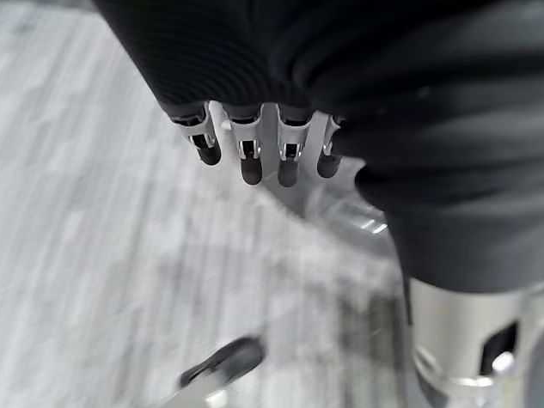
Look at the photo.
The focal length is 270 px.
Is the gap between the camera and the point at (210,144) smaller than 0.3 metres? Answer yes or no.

Yes

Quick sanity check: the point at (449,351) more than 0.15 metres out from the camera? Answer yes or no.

No

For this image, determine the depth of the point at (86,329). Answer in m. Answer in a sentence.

In camera coordinates, the point at (86,329) has a depth of 0.50 metres.

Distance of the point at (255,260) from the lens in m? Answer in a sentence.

In camera coordinates, the point at (255,260) has a depth of 0.58 metres.

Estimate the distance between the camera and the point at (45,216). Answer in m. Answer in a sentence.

In this image, the depth of the point at (45,216) is roughly 0.55 metres.

